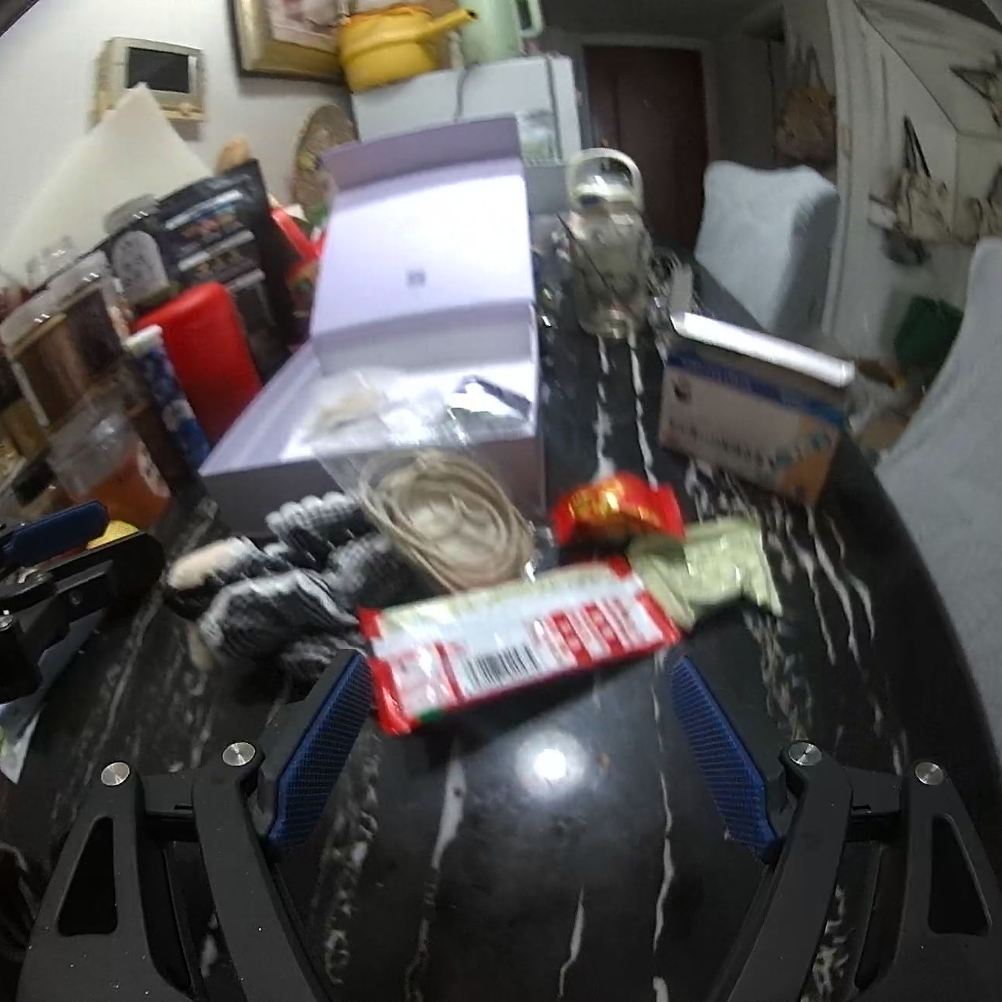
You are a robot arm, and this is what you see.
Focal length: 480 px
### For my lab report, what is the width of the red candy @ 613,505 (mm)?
approximately 35 mm

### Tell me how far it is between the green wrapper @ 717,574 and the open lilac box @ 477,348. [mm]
approximately 315 mm

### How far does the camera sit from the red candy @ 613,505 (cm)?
approximately 23.5 cm

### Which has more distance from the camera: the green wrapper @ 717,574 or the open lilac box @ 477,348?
the open lilac box

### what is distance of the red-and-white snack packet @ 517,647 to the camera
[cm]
approximately 19.2 cm

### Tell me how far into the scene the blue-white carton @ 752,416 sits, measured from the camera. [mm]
approximately 254 mm

